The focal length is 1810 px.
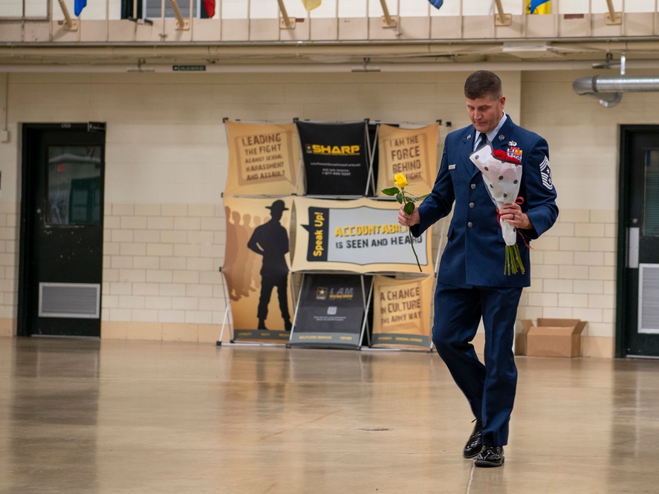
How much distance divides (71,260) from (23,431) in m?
11.2

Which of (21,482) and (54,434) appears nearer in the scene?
(21,482)

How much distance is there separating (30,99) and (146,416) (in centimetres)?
1045

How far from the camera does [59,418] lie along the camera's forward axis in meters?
9.95

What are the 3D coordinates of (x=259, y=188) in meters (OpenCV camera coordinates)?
(-0.73, -0.62, 18.96)

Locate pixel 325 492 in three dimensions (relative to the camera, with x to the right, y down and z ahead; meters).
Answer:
(-0.02, 0.92, 6.78)

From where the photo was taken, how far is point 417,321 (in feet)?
59.6

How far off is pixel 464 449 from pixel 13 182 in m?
12.8

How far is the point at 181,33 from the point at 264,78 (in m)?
2.16

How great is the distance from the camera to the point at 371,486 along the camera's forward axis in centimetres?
696

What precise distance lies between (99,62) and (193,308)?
9.39 feet

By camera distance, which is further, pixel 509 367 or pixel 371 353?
pixel 371 353

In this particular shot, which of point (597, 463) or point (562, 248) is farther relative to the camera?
point (562, 248)

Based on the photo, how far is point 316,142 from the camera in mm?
18578

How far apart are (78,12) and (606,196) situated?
554cm

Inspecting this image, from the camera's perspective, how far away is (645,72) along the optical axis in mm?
17992

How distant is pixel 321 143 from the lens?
1856 cm

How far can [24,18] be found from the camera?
17.6 metres

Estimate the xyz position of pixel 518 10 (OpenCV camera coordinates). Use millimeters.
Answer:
(1846, -2302, 17618)

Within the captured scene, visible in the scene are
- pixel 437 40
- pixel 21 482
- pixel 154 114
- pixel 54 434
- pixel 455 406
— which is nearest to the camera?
pixel 21 482

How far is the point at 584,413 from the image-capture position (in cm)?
1091

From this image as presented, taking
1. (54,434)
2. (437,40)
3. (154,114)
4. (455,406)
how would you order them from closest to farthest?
(54,434) < (455,406) < (437,40) < (154,114)

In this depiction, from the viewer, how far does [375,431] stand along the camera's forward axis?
30.8ft
